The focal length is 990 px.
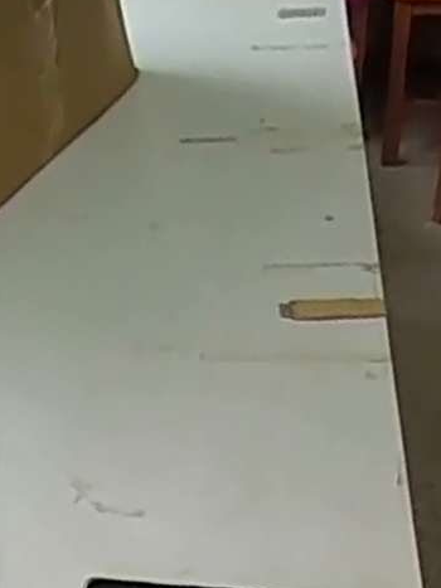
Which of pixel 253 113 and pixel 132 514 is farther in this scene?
pixel 253 113

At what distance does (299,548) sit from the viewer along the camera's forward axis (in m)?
0.57

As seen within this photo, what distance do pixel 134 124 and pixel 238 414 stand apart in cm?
47.3

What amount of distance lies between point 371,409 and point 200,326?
0.15 metres

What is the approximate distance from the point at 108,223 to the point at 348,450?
34.9 centimetres

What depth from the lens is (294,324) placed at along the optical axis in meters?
0.74

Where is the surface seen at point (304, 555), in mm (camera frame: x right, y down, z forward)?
(49, 152, 565)

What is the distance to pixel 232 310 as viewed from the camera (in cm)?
75.7

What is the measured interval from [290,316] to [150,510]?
0.737 ft

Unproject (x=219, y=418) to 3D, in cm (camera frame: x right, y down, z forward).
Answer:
(0.0, 8.3, 65.6)

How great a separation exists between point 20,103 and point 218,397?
39.0 cm

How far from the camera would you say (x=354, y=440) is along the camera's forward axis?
2.117ft

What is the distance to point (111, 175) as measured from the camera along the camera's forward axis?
2.999ft

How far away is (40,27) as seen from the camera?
35.63 inches

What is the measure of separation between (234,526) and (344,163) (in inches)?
17.82

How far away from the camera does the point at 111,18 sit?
1.04 m

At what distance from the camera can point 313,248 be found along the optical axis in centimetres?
82.7

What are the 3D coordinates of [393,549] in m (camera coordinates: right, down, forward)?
(0.100, 0.147, 0.565)

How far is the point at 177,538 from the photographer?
1.863 ft
